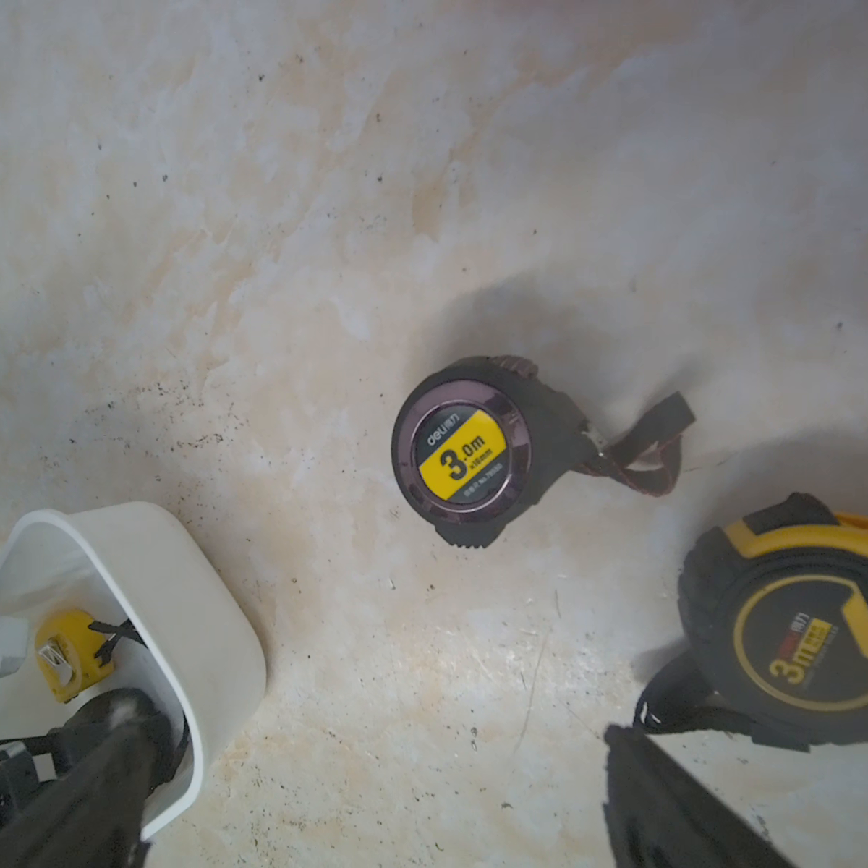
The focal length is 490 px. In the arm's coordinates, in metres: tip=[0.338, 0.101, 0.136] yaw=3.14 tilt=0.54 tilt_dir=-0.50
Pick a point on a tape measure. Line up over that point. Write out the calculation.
Tape measure: pixel (831, 607)
Spot straight below the gripper: (522, 532)
Gap right in the image ≈ 0.089 m
Gap up in the image ≈ 0.006 m (measured parallel to the ground, though from here the point appears below the landing spot)
Image right, in the arm's axes = (cos(yaw), sin(yaw)) = (cos(3.14), sin(3.14)) = (-1.000, 0.002)
Image up, in the arm's axes = (-sin(yaw), cos(yaw)) = (-0.002, -1.000)
Move = gap right × image right + gap up × image up = 0.089 × (-1.000, 0.002) + 0.006 × (-0.002, -1.000) = (-0.089, -0.006) m
Target = tip + move = (0.338, 0.101) + (-0.089, -0.006) = (0.249, 0.095) m
Length of the move = √((-0.089)² + (-0.006)²) = 0.089 m
Lined up before the move (within 0.02 m)? 0.089 ≥ 0.02, so no
